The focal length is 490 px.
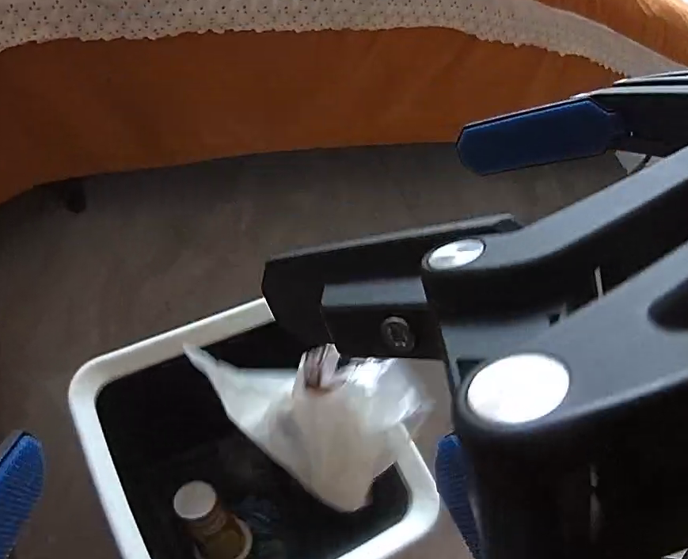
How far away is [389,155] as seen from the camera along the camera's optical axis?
3.134 ft

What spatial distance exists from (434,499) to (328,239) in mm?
539

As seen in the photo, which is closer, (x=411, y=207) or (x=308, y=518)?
(x=308, y=518)

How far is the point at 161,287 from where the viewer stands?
0.668m

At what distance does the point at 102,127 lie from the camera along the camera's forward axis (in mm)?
523

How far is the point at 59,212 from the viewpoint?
0.692m

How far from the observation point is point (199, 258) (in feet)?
2.336

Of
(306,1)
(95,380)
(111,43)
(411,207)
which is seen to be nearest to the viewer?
(95,380)

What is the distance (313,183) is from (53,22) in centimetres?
53.9

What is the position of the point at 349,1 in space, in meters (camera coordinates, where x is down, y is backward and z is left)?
(-0.322, -0.505, -0.022)

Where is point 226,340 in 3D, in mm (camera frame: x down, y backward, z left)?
(44, -346, 85)

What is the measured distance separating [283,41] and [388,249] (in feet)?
1.736

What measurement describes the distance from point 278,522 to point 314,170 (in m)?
0.615

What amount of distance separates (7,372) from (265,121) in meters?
0.493

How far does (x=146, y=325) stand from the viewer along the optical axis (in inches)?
24.84

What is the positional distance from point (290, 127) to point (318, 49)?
13.1cm

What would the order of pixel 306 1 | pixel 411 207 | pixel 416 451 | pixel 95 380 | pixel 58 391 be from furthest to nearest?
1. pixel 411 207
2. pixel 58 391
3. pixel 306 1
4. pixel 416 451
5. pixel 95 380

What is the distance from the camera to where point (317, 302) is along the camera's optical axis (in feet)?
0.291

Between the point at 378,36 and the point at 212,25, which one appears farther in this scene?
the point at 378,36

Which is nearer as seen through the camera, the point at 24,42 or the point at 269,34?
the point at 24,42

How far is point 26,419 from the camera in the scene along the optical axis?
50.8 centimetres

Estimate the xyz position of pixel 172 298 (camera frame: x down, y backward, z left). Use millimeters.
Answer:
(27, -663, 242)

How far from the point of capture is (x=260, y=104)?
1.961 feet
